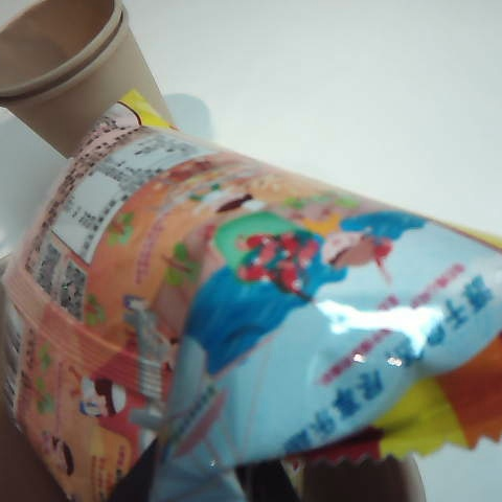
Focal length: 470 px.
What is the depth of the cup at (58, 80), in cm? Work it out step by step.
Actual size ≈ 6.5 cm
Edges: (0, 105), (137, 47)
Size in the image = √((137 − 0)² + (105 − 47)²) = 149 px
Distance from the camera = focal length × actual size / size in the image = 470 × 6.5 / 149 = 20.5 cm
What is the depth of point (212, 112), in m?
0.310
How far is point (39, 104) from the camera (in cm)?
20.3
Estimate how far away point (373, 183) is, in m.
0.236
